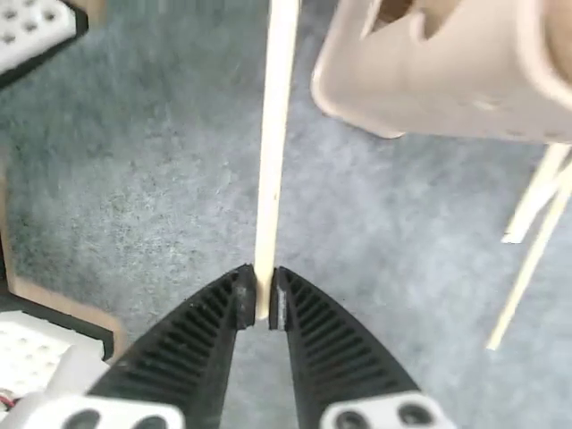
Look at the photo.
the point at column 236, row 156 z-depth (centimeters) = 24.1
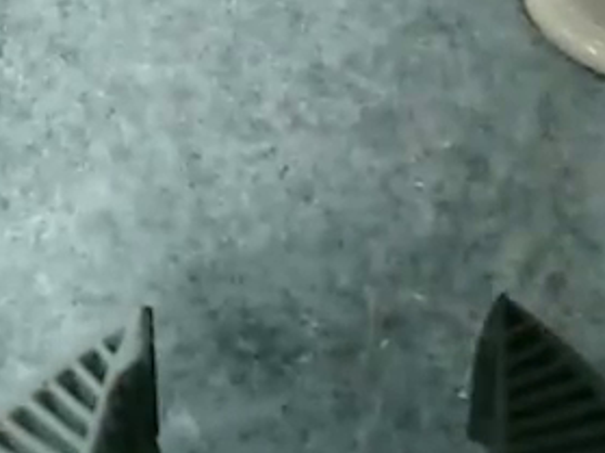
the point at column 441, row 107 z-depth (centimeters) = 14.6
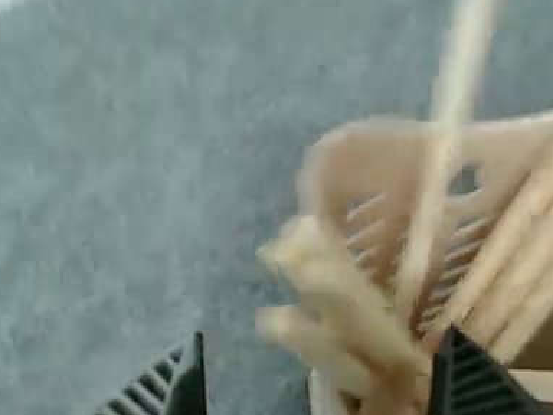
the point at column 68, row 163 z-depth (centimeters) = 26.7
